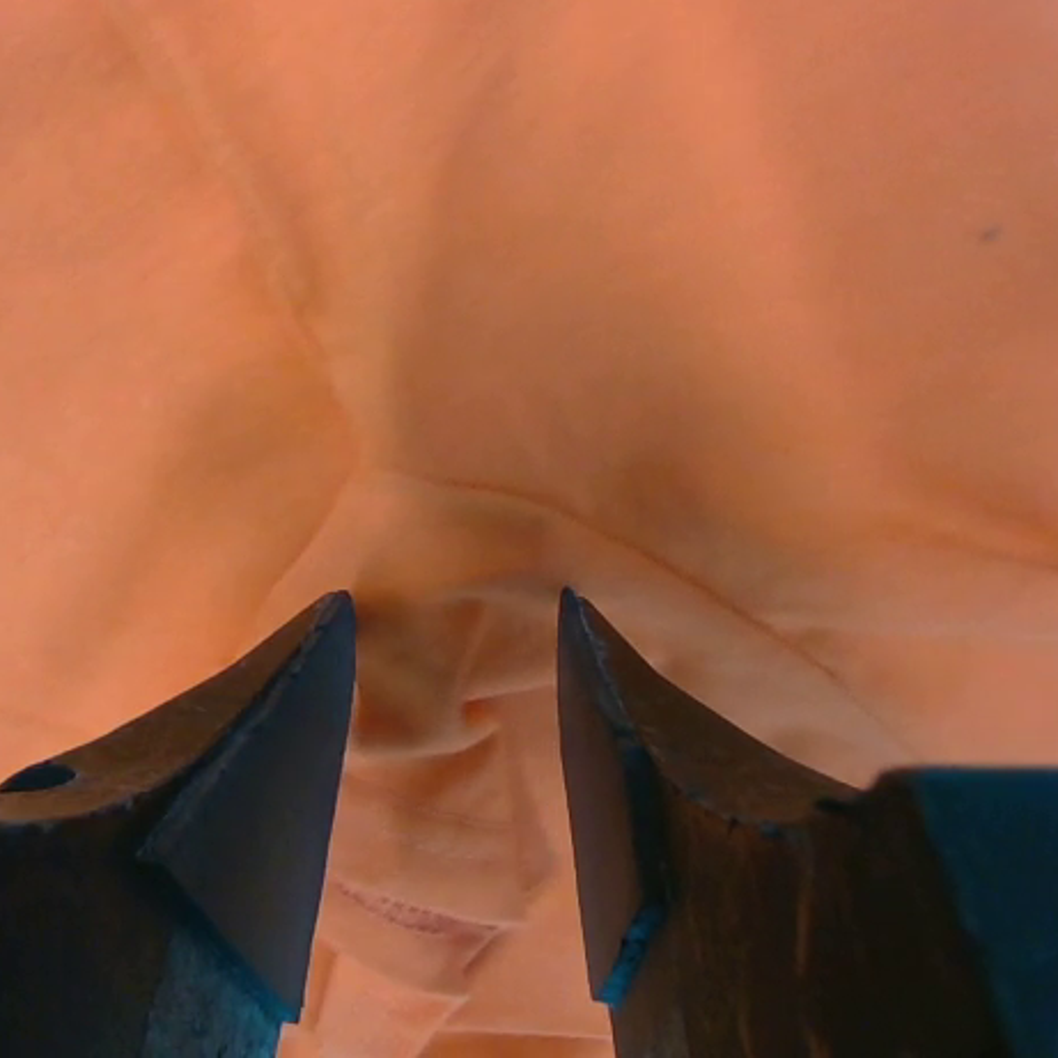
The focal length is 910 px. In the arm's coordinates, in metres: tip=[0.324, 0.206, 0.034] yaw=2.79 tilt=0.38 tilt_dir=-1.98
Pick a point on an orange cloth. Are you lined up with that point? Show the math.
Orange cloth: at (182, 299)
Going straight down, the gripper lands at: (451, 593)
Gap right in the image ~ -0.042 m
Gap up in the image ~ 0.047 m
Image right, in the arm's axes = (cos(yaw), sin(yaw)) = (cos(2.79), sin(2.79)) = (-0.939, 0.344)
Image up, in the arm's axes = (-sin(yaw), cos(yaw)) = (-0.344, -0.939)
Move = gap right * image right + gap up * image up = -0.042 * (-0.939, 0.344) + 0.047 * (-0.344, -0.939) = (0.023, -0.059) m
New position = tip + move = (0.324, 0.206) + (0.023, -0.059) = (0.347, 0.147) m
Distance to move = sqrt(0.023**2 + (-0.059)**2) = 0.063 m
Lined up (within 0.02 m)? 0.063 >= 0.02, so no
